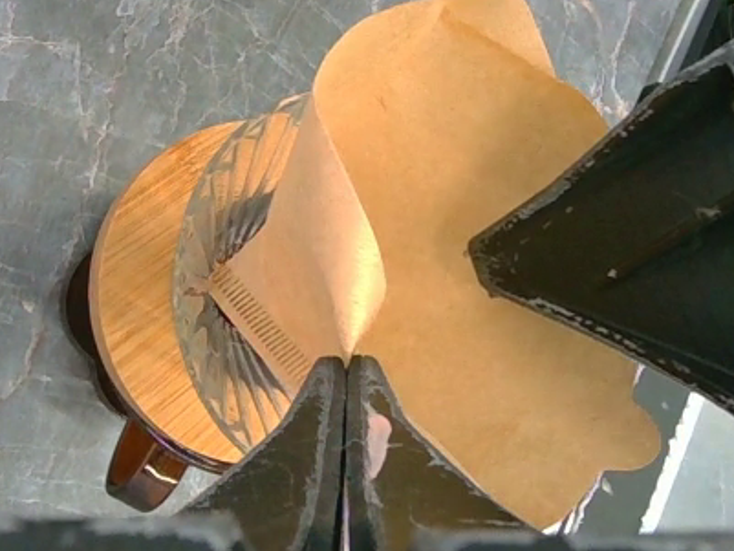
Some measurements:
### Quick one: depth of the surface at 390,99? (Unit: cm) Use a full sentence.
The surface at 390,99 sits 16.6 cm from the camera.

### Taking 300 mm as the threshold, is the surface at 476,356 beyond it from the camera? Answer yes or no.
no

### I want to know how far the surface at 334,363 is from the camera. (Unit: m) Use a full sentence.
Looking through the camera, the surface at 334,363 is about 0.138 m away.

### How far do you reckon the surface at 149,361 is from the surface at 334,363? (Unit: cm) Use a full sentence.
The actual distance between the surface at 149,361 and the surface at 334,363 is close to 9.0 cm.

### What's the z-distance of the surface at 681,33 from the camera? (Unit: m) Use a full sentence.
The z-distance from the camera to the surface at 681,33 is 0.483 m.

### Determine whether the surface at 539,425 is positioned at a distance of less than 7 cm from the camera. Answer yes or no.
no

